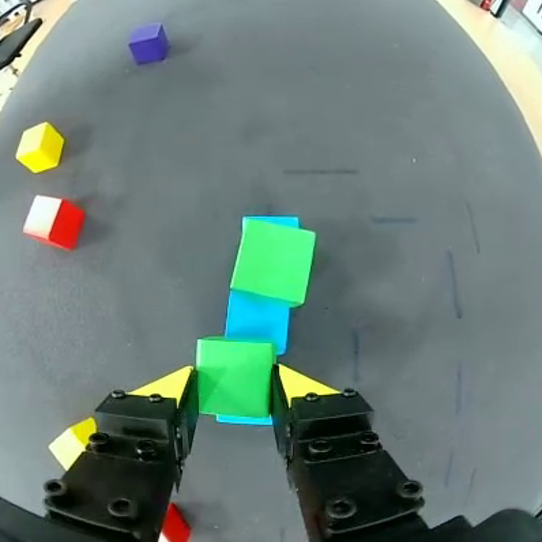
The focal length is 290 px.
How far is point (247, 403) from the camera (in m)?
0.094
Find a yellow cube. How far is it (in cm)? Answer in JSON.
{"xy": [40, 146], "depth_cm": 17.4}
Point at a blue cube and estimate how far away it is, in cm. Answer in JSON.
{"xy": [149, 44], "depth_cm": 19.8}
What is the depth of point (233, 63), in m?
0.211
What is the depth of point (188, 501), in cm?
14.1
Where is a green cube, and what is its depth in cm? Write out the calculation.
Position in the image: (277, 253)
Edge pixels: (239, 253), (309, 270)
Apparent size = sqrt((309 - 239)**2 + (270 - 253)**2) = 72 px
Physical size ~ 2.9 cm
Depth = focal length * physical size / apparent size = 290 * 2.9 / 72 = 11.7 cm
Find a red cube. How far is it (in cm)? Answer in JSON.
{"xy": [55, 221], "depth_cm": 15.7}
